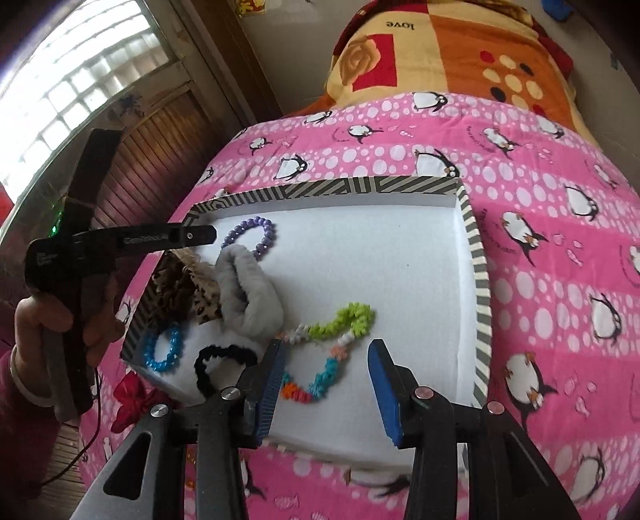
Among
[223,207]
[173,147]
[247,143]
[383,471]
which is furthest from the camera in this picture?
[173,147]

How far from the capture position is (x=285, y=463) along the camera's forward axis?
0.14 m

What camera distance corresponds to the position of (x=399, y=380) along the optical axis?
0.09m

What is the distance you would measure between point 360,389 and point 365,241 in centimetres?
12.7

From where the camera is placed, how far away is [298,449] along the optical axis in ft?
0.42

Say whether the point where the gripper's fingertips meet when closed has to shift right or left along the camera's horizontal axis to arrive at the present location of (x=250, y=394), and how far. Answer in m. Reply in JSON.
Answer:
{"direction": "left", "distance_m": 0.026}

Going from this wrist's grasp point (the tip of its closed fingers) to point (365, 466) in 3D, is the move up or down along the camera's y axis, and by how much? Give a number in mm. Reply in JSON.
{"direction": "down", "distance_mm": 66}

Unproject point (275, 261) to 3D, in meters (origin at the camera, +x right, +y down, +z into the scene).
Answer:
(-0.046, -0.022, 0.240)

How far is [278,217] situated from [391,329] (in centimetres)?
17.9

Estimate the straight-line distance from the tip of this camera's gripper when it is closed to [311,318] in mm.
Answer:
70

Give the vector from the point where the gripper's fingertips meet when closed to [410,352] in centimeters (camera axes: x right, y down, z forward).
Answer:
(6.1, 1.2, 3.2)

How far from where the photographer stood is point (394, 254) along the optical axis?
205mm

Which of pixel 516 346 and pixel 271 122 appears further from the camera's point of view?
pixel 271 122

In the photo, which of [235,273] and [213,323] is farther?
[213,323]

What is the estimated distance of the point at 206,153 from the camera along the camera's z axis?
0.53 metres

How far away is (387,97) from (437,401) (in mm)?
407

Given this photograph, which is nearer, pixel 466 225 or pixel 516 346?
pixel 516 346

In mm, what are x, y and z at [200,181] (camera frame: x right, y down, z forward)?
(-224, -189, 385)

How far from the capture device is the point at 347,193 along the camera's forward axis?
0.23m

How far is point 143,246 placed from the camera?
0.13 meters

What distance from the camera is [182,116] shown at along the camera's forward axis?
1.384ft

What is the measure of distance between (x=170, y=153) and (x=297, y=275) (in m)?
0.49

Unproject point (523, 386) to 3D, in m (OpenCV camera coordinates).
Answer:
(0.143, 0.073, 0.120)

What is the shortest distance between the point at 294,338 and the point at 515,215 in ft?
0.79

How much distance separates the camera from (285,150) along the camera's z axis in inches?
13.57

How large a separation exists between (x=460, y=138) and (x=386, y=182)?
0.14 meters

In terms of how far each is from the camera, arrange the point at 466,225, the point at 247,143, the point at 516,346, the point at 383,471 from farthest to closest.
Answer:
1. the point at 247,143
2. the point at 466,225
3. the point at 516,346
4. the point at 383,471
